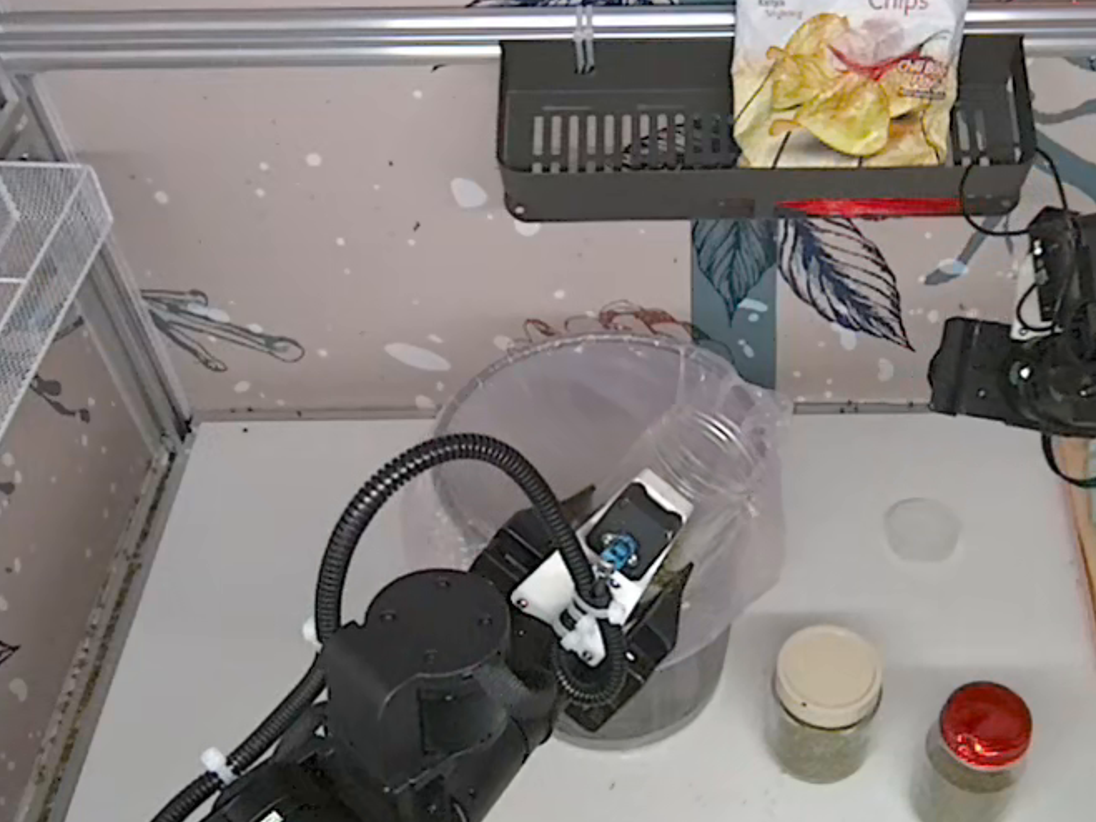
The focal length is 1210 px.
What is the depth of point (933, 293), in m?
1.20
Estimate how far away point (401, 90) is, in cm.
103.3
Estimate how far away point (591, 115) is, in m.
0.98
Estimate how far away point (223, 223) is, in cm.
111.8
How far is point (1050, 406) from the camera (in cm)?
76.0
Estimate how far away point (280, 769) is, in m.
0.52
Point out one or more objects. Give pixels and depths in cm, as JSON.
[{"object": "clear plastic jar lid", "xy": [918, 529], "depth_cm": 115.4}, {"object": "jar with beige lid", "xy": [825, 676], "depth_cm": 91.0}, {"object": "jar with red lid", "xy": [980, 729], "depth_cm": 85.5}]
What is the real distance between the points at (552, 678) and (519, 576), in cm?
5.0
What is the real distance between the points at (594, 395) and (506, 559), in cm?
40.1
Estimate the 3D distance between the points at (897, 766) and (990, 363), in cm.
34.6
